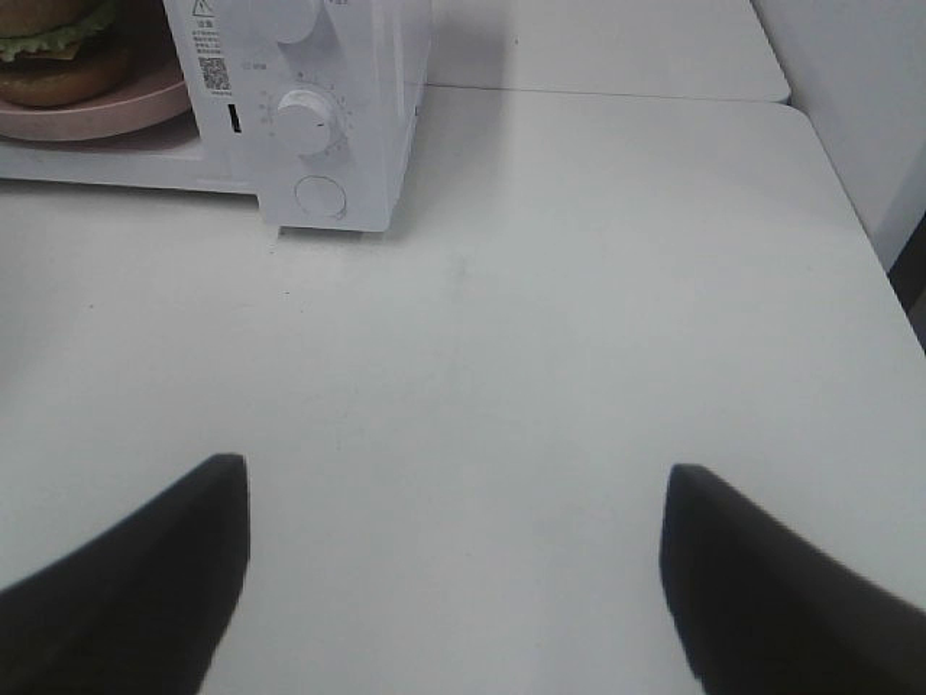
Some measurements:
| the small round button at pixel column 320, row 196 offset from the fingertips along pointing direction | 15.5 in |
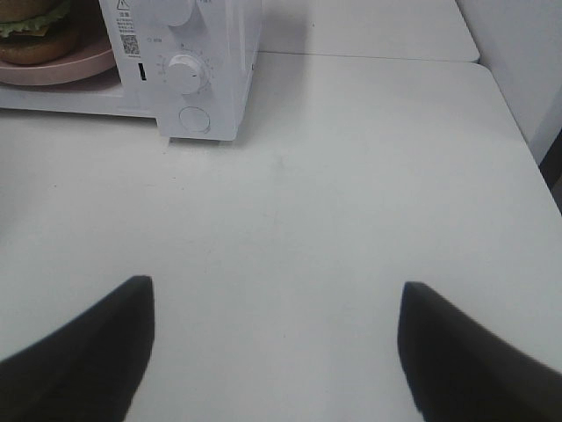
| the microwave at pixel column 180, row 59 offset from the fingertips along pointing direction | 13.9 in |
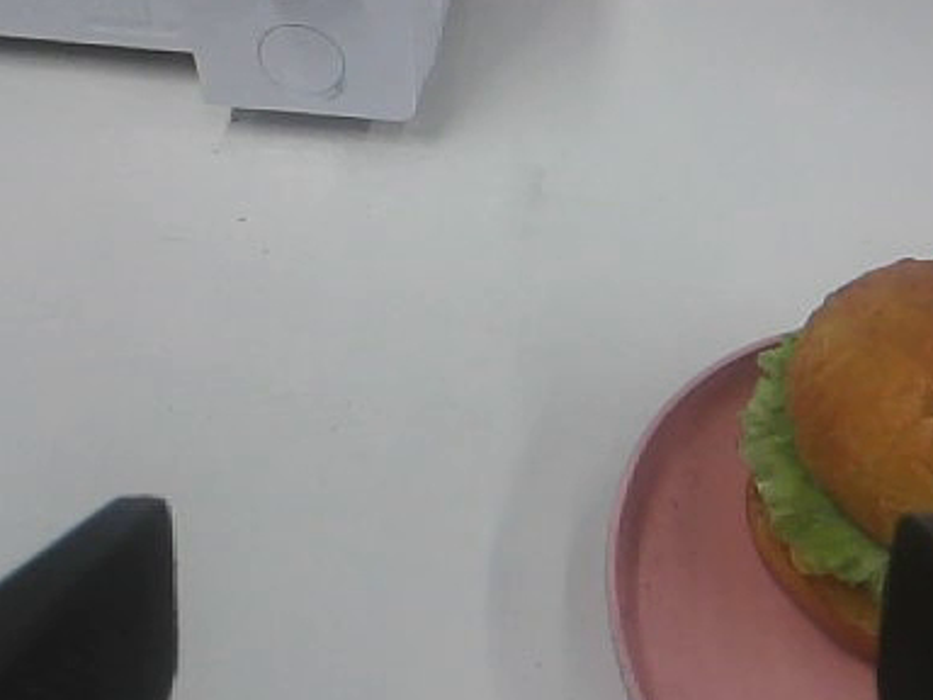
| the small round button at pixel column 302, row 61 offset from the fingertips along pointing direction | 15.5 in |
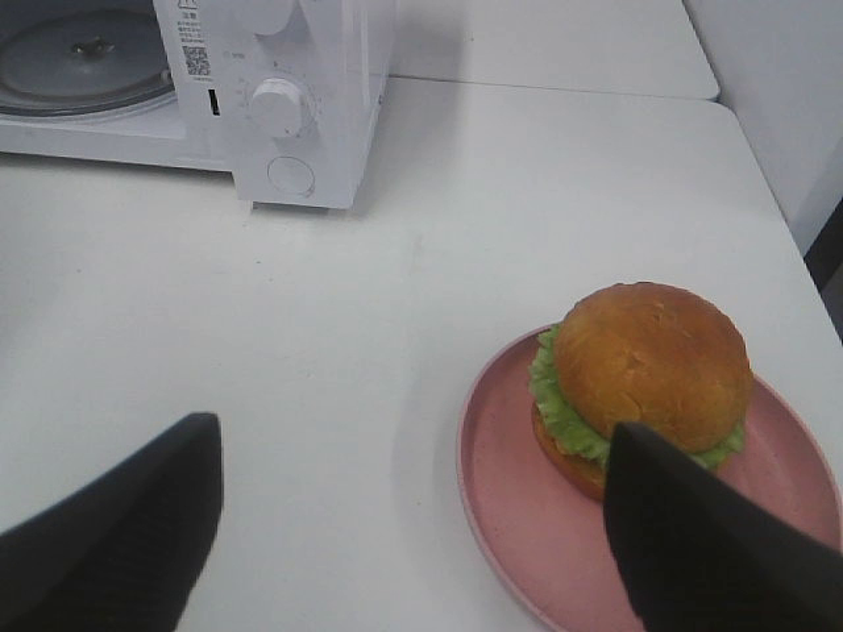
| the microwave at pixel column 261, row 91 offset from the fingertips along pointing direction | 13.8 in |
